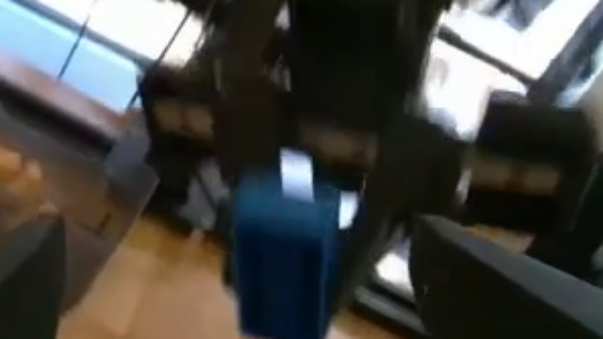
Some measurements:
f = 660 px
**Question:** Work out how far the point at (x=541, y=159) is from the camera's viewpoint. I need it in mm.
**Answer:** around 271 millimetres

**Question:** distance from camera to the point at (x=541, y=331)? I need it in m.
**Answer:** around 0.079 metres

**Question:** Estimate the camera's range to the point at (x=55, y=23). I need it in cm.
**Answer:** around 308.3 centimetres

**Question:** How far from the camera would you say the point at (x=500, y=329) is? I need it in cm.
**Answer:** around 8.5 centimetres

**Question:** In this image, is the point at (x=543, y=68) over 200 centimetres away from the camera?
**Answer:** yep

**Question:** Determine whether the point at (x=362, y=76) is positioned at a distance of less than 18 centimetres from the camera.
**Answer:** nope

